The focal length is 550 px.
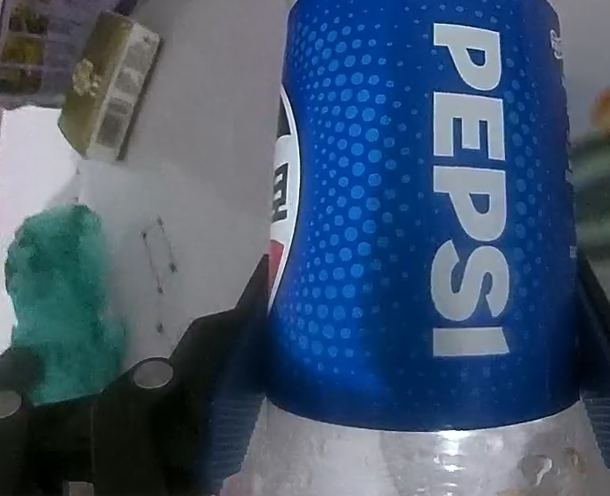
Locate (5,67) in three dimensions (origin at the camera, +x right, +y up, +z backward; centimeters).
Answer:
(-17.9, 9.3, -26.9)

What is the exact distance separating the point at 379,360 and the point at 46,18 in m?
0.299

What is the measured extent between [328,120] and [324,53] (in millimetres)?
13

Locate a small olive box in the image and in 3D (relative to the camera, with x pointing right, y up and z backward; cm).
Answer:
[114, 83], at (-10.4, 8.1, -26.6)

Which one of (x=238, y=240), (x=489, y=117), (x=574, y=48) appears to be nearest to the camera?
(x=489, y=117)

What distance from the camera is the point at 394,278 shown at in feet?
0.271

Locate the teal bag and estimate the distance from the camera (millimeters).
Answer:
(62, 294), 254 millimeters

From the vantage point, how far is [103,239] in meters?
0.295

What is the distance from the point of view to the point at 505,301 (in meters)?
0.081

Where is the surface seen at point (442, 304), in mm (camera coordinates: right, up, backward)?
(21, -9, -81)

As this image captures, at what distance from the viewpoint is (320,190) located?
0.091 metres

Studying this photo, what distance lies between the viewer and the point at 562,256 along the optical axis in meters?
0.088

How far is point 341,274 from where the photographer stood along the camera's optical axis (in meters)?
0.087

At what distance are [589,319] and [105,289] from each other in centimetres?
24.0

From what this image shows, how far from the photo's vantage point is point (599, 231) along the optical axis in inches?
4.50

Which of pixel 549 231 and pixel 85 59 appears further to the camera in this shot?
pixel 85 59

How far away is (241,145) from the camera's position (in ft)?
0.695

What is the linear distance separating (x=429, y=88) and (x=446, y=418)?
53 mm

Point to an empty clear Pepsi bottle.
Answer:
(422, 126)

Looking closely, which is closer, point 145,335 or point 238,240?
point 238,240
